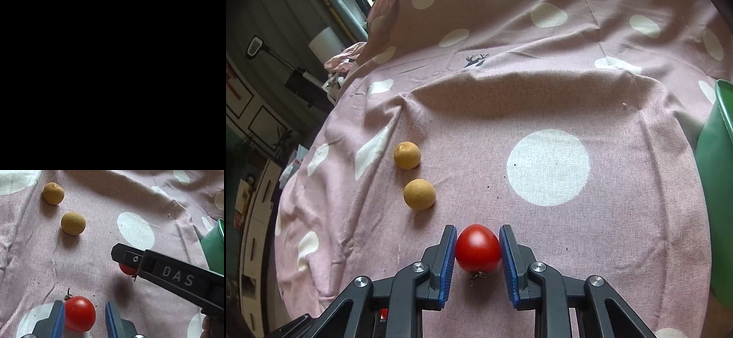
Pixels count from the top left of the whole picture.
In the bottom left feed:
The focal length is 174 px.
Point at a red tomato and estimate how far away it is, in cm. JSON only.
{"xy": [79, 314], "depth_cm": 11.4}
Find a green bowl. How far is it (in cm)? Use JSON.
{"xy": [222, 252], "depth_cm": 20.8}
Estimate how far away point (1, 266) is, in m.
0.11
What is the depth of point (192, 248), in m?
0.25
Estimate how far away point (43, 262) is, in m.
0.16
